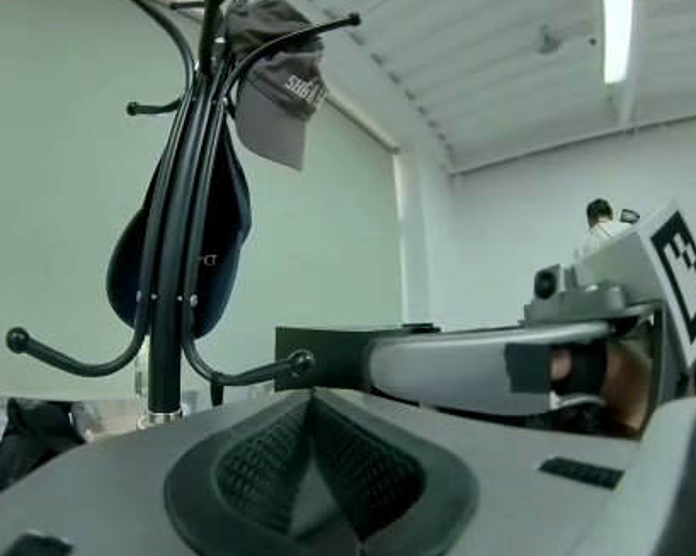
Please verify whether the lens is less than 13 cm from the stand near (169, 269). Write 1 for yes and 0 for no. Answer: 0
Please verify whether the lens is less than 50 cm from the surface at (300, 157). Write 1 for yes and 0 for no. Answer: 1
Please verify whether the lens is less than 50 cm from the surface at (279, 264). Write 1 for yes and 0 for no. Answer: 0
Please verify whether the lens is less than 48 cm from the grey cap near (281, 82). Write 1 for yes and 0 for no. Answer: 1
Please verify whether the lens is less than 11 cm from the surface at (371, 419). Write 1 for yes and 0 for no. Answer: 1
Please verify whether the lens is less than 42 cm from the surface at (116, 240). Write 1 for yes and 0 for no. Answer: 0
